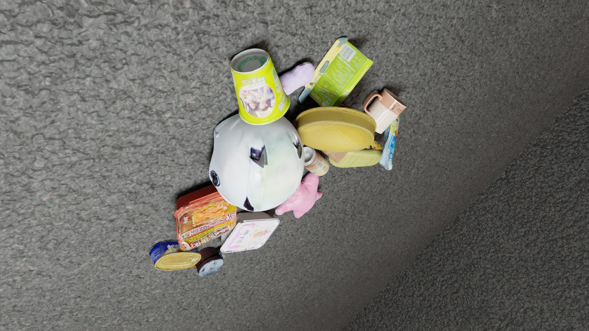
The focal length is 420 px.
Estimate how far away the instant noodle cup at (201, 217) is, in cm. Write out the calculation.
Edge pixels: (177, 237), (236, 207)
True span: about 17.0 cm
Span in the image = sqrt((236 - 177)^2 + (237 - 207)^2) = 66 px
Depth = focal length * true span / span in the image = 420 * 17.0 / 66 = 108.2 cm
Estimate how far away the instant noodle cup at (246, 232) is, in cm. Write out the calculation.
Edge pixels: (221, 252), (279, 220)
True span: about 20.3 cm
Span in the image = sqrt((279 - 221)^2 + (252 - 220)^2) = 66 px
Depth = focal length * true span / span in the image = 420 * 20.3 / 66 = 129.2 cm
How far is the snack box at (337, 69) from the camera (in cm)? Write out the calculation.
Edge pixels: (360, 51), (319, 104)
True span: about 15.9 cm
Span in the image = sqrt((360 - 319)^2 + (104 - 51)^2) = 67 px
Depth = focal length * true span / span in the image = 420 * 15.9 / 67 = 99.7 cm
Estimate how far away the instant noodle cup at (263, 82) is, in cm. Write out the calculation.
Edge pixels: (239, 52), (271, 122)
True span: about 15.6 cm
Span in the image = sqrt((271 - 239)^2 + (122 - 52)^2) = 77 px
Depth = focal length * true span / span in the image = 420 * 15.6 / 77 = 85.1 cm
